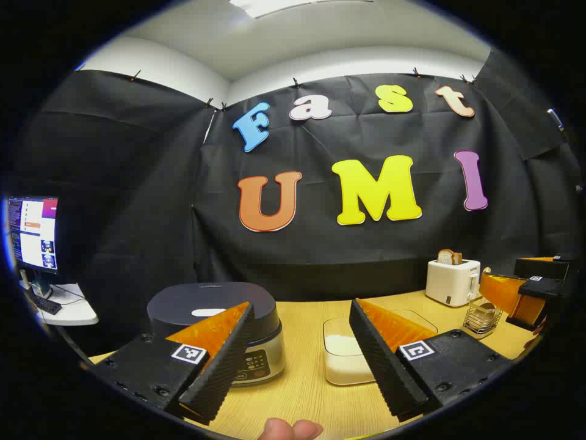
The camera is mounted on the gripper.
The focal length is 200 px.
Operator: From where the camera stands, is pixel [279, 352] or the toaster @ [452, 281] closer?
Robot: Pixel [279, 352].
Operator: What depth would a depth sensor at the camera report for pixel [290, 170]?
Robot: 82.2 cm.
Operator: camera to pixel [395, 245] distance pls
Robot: 61.9 cm.
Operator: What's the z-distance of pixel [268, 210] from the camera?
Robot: 81.0 cm.
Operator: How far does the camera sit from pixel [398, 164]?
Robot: 62.3 cm.
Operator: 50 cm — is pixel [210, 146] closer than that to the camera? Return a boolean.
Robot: False
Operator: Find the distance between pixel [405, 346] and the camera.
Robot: 6.1 cm.
